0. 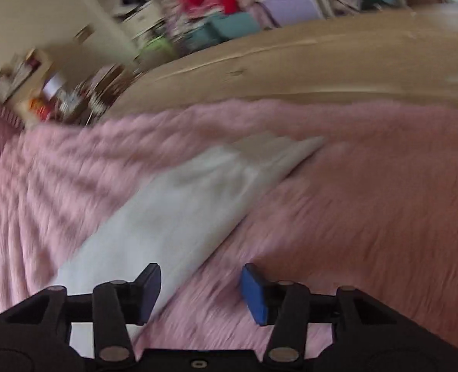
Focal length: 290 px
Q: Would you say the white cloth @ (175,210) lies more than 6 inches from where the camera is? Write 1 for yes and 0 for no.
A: 1
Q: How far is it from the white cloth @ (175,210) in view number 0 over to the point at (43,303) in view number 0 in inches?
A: 6.9
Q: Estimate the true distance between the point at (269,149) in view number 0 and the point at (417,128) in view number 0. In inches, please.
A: 5.3
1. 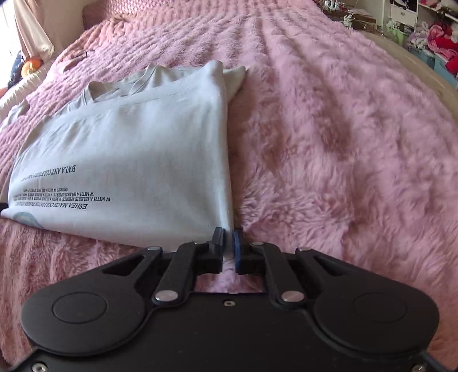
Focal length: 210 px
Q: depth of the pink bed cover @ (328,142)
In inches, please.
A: 6.5
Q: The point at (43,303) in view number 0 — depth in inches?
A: 2.8
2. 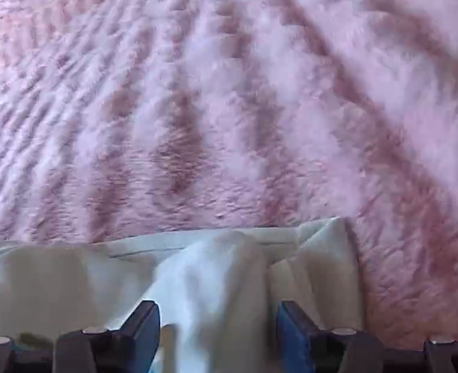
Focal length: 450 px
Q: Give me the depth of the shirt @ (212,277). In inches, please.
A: 6.1
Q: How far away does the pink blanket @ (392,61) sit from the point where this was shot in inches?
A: 9.7
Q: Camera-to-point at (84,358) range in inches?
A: 3.1
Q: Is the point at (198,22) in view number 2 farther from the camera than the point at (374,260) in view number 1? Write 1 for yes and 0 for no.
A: 1
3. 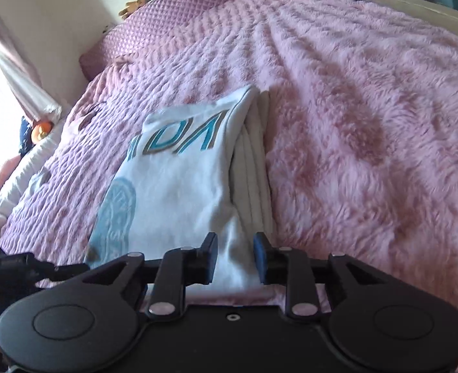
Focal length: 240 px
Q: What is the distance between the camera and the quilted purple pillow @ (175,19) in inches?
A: 61.3
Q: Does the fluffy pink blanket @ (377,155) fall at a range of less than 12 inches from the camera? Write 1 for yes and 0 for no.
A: 1
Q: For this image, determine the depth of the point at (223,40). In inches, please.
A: 34.8
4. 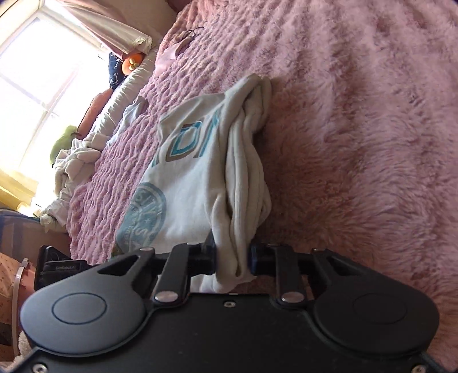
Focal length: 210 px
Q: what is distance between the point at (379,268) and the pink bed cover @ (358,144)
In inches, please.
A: 3.7
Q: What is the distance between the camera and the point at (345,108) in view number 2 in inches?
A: 9.9
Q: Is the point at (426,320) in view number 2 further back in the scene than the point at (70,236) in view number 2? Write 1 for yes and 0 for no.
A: 0
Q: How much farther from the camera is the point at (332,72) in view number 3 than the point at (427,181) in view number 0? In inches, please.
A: 4.1
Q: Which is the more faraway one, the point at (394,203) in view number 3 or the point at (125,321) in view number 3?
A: point at (394,203) in view number 3
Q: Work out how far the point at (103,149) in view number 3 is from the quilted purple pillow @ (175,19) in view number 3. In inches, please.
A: 62.3
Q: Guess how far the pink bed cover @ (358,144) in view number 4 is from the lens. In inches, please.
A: 5.6
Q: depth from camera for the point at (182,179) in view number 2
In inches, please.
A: 11.6
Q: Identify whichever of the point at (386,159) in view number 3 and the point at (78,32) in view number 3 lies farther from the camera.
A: point at (78,32) in view number 3
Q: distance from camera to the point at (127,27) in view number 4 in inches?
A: 43.5
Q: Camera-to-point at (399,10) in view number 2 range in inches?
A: 11.6
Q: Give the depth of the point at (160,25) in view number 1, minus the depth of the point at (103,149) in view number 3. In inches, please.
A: 16.7
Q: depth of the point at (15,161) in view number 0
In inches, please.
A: 44.1
